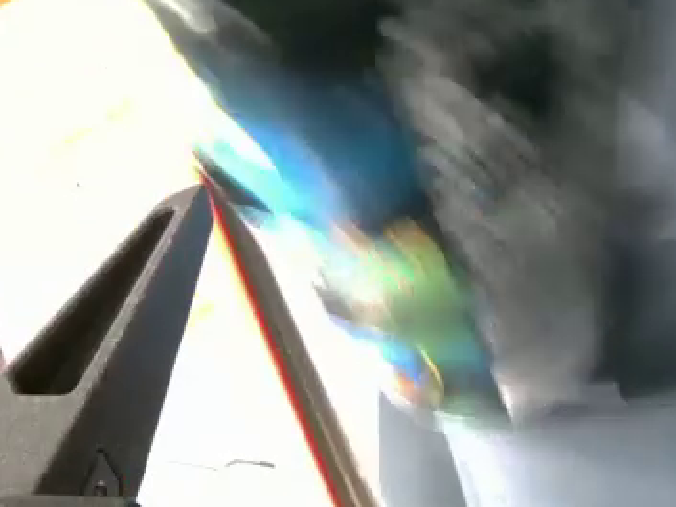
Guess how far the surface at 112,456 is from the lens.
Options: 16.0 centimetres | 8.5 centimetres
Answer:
8.5 centimetres
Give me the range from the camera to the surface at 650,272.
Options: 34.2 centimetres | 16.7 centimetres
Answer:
16.7 centimetres
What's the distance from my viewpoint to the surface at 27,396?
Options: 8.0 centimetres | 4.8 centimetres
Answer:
8.0 centimetres
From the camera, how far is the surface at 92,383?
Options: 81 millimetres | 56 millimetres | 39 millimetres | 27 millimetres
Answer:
81 millimetres
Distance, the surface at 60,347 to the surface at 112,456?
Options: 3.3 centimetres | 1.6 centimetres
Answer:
1.6 centimetres
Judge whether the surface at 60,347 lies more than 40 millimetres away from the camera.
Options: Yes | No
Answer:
Yes
